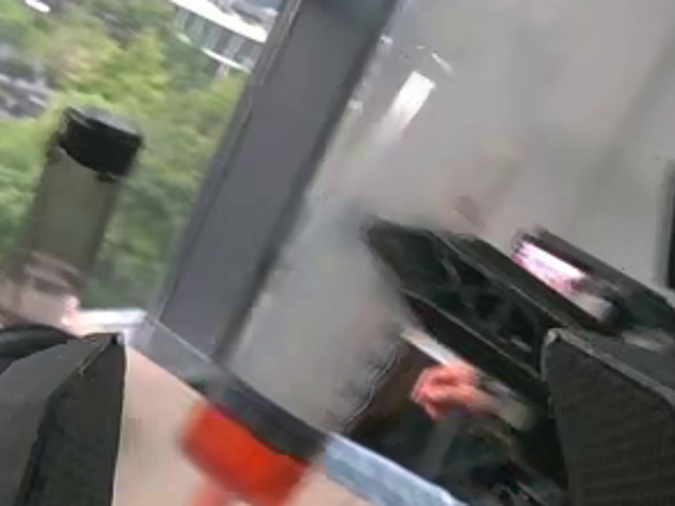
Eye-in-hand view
Give me the depth of the spot at (650, 322). [millimeters] A rough figure will do.
Answer:
257 millimetres
which is deeper the spot at (61, 211) or the spot at (368, 296)
Answer:
The spot at (61, 211)
Relative to the camera, is the spot at (629, 396) farther off than the spot at (666, 287)? Write 1 for yes and 0 for no.
Answer:
0
Distance from the spot at (223, 484) to the spot at (650, 322) in millimeters? A rough figure will do.
Answer:
123 millimetres
Measure the straight-line distance from the spot at (61, 211) to the spot at (586, 370). [millimeters] A rough figure will do.
Answer:
641 millimetres
What's the distance from my viewpoint to the spot at (586, 370) in millimeters? A rough figure will do.
Answer:
99 millimetres
